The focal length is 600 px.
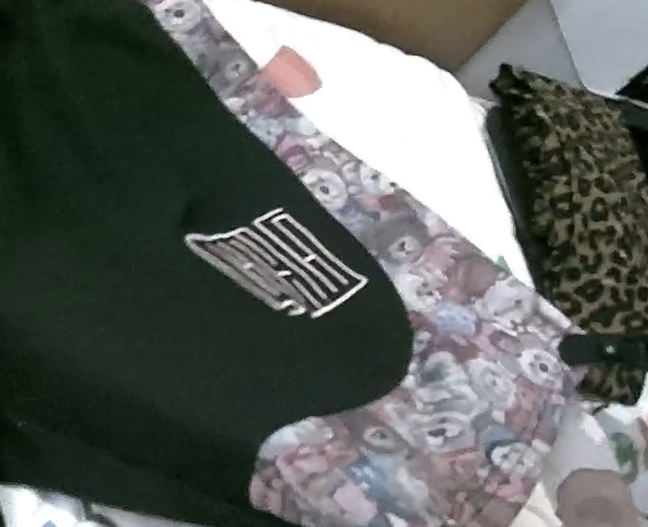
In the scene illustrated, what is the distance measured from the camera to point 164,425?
0.255 m

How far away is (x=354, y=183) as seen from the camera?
0.417 m

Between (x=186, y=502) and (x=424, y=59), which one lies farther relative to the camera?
(x=424, y=59)

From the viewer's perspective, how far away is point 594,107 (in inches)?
22.82

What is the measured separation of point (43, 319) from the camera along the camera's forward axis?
0.842ft

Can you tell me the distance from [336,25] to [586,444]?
1.426ft

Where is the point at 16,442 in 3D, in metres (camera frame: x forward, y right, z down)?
(0.220, -0.133, 0.067)

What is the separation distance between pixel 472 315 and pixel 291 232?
12.5 centimetres

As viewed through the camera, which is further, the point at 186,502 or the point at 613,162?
the point at 613,162

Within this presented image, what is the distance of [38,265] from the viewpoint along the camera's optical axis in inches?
10.70

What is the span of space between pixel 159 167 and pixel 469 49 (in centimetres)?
37.3

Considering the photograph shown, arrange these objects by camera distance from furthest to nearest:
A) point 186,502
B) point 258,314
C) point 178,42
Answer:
point 178,42
point 258,314
point 186,502

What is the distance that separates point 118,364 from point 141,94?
195 millimetres

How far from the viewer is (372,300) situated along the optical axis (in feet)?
1.188

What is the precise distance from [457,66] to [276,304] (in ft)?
1.289

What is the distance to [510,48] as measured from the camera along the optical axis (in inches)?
23.07

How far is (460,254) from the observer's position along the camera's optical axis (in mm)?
394

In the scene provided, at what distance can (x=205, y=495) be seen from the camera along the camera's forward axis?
0.248 meters

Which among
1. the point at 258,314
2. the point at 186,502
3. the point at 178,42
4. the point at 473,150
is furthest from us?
the point at 473,150

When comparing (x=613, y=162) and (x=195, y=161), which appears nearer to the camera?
(x=195, y=161)

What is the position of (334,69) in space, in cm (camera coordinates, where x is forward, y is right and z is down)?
(50.7, 0.5, -17.2)

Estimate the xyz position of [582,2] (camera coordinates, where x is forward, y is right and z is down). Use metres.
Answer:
(0.545, 0.253, -0.290)

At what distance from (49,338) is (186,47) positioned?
241mm
